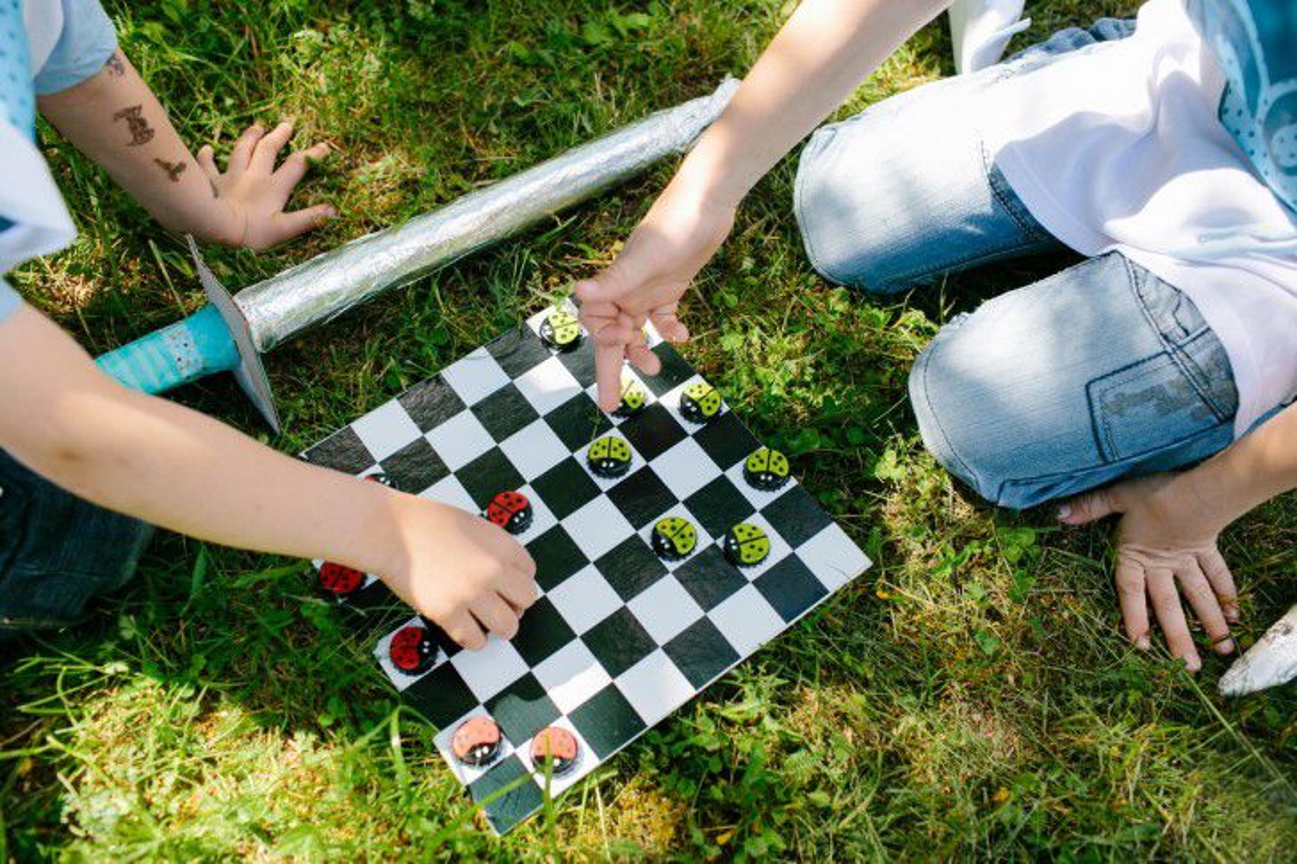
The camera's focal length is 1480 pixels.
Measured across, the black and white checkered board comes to 29.9 centimetres.
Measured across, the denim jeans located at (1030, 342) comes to 29.1 centimetres.
